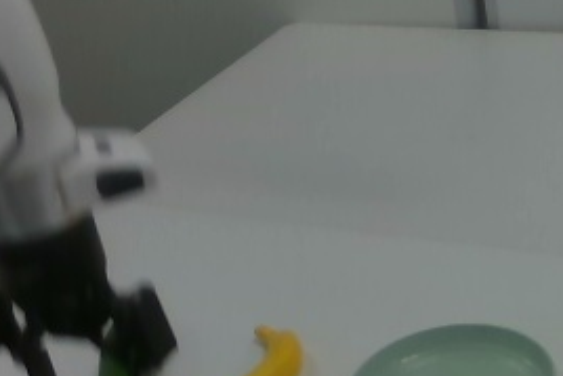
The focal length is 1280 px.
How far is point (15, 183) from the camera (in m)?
0.831
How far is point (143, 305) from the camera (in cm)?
91.3
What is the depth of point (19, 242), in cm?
88.5
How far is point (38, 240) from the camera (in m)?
0.884
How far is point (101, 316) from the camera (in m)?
0.917
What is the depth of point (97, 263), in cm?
90.8
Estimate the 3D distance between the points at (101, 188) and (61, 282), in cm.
7.4
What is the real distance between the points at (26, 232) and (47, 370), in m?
0.177
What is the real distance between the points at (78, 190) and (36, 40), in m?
0.102
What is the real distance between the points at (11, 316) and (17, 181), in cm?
17.7
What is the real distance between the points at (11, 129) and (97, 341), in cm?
19.5
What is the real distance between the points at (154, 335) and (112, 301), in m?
0.038
